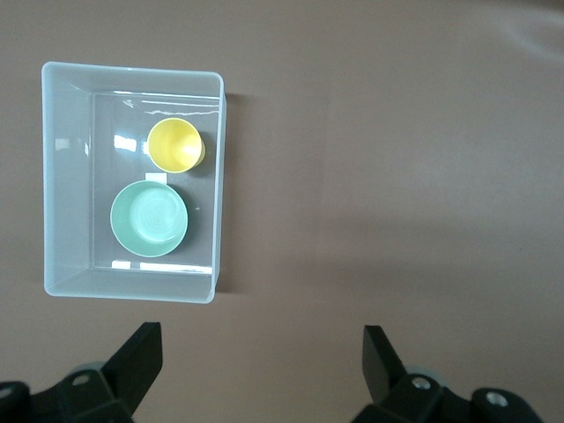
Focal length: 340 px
distance camera the bin at column 66, row 176
Give it in inches. -> Depth: 20.0 in.
How far is the bowl at column 148, row 219 from me, looking through this camera, in inches? -> It's 22.5 in away.
What's the distance to the cup at column 174, row 145 from the camera position, in inches? -> Estimated at 20.8 in.
How far is the spot at column 318, row 236 from me, looking through this camera, in inches? -> Depth: 22.9 in.
Give me the range from the camera to the spot at column 368, row 184. Give it in inches. -> Roughly 22.7 in from the viewpoint.
Give me the depth of the spot at column 192, row 65. Give it in inches. -> Roughly 21.7 in from the viewpoint.
